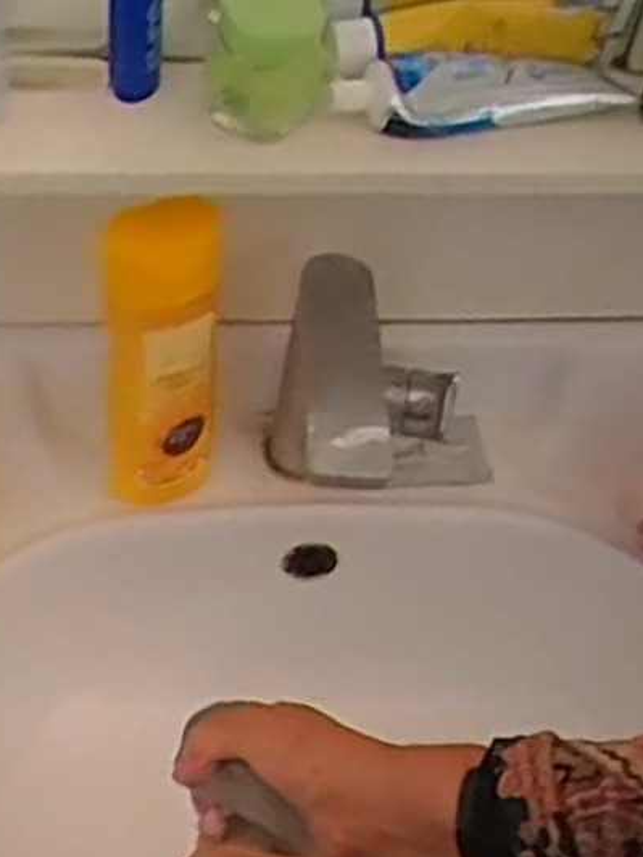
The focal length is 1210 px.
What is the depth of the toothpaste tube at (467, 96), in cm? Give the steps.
Opposite edges: (334, 96), (637, 96)
Physical size ~ 15.7 cm
Apparent size = 637 - 334 = 303 px
Depth = focal length * physical size / apparent size = 1210 * 15.7 / 303 = 62.7 cm
